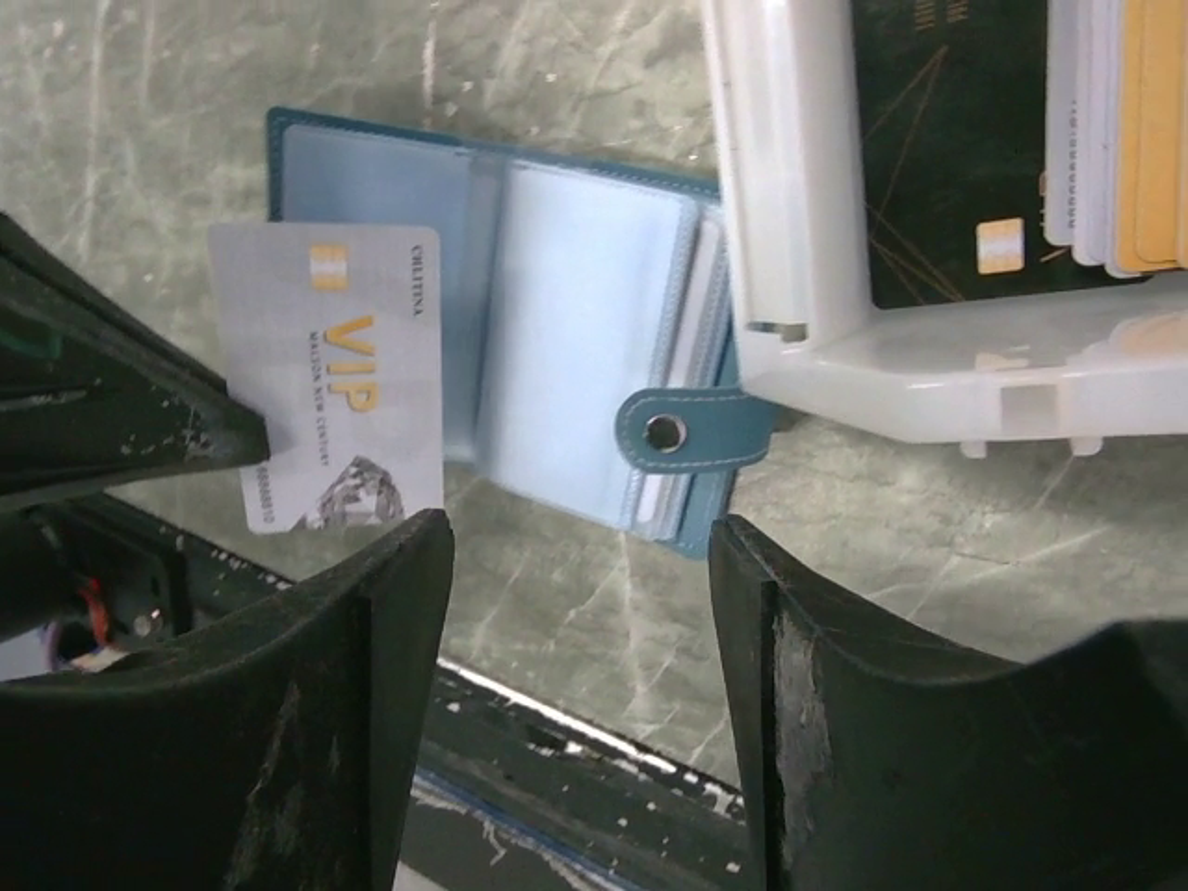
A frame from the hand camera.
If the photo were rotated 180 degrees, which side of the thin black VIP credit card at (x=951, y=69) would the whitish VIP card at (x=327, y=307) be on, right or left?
right

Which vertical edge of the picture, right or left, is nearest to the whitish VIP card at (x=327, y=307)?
left

